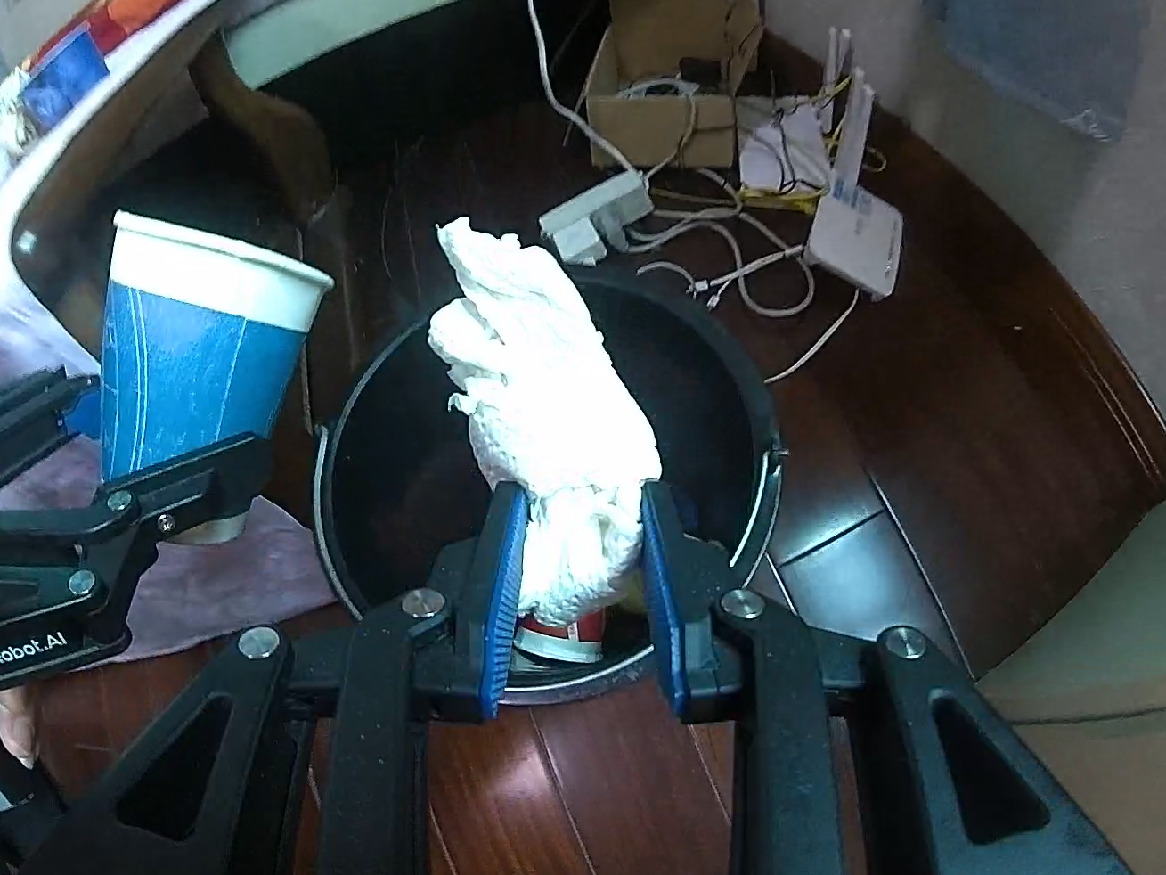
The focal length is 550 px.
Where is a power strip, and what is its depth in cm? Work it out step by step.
Location: (597, 212)
Endpoints: (584, 190), (619, 253)
Size in the image = sqrt((619 - 584)^2 + (253 - 190)^2) = 72 px
Actual size ≈ 8.5 cm
Depth = focal length * actual size / size in the image = 550 * 8.5 / 72 = 64.9 cm
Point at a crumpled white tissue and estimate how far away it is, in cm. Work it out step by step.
Location: (544, 386)
Endpoints: (473, 454), (642, 409)
Size in the image = sqrt((642 - 473)^2 + (454 - 409)^2) = 175 px
Actual size ≈ 3.9 cm
Depth = focal length * actual size / size in the image = 550 * 3.9 / 175 = 12.3 cm
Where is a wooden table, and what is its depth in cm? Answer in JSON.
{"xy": [153, 82], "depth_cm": 23.8}
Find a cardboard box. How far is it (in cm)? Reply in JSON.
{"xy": [664, 99], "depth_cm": 63.4}
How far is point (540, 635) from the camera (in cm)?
12.4
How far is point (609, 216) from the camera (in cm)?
62.2
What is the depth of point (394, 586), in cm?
27.7
